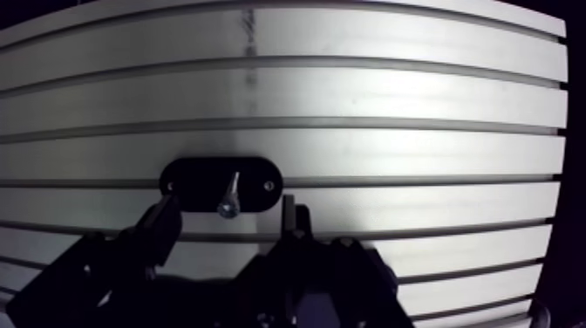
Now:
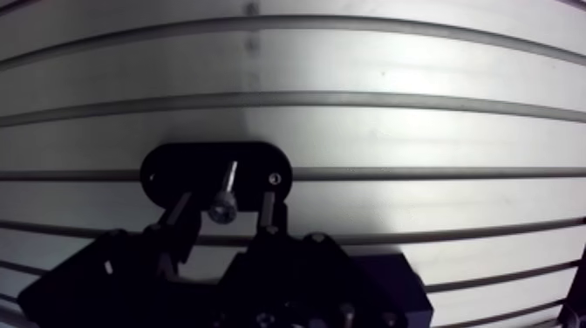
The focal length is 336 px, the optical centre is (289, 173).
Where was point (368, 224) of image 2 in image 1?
[345, 223]
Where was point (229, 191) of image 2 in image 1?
[234, 194]
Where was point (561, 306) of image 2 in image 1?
[530, 301]
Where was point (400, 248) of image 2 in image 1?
[373, 244]
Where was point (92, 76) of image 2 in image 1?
[118, 101]
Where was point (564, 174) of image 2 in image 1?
[521, 180]
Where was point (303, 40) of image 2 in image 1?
[292, 76]
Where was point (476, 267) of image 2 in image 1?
[443, 262]
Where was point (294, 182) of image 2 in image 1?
[284, 189]
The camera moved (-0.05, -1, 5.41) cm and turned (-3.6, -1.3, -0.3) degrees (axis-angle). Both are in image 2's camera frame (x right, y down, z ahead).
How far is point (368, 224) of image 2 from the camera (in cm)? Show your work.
Match in image 1: (345, 223)
Lens distortion: small
Corrected for the turn = (345, 223) rotated by (3.6, 1.3, 0.3) degrees = (352, 202)
Parallax in y = 202 - 224 = -22 px
Pixels from centre = 202 - 173 = 29 px
Depth = (focal length * move down - pixels from centre * move ahead) / parallax = (336 * (-1) - 29 * 5.41) / (-22) = (-336 - 156.89) / (-22) = -492.89 / (-22) = 22.4 cm
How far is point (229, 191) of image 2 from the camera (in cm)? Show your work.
Match in image 1: (234, 194)
Lens distortion: small
Corrected for the turn = (234, 194) rotated by (3.6, 1.3, 0.3) degrees = (242, 173)
Parallax in y = 173 - 191 = -18 px
Pixels from centre = 173 - 173 = 0 px
Depth = (focal length * move down - pixels from centre * move ahead) / parallax = (336 * (-1) - 0 * 5.41) / (-18) = (-336 - 0) / (-18) = -336 / (-18) = 18.7 cm
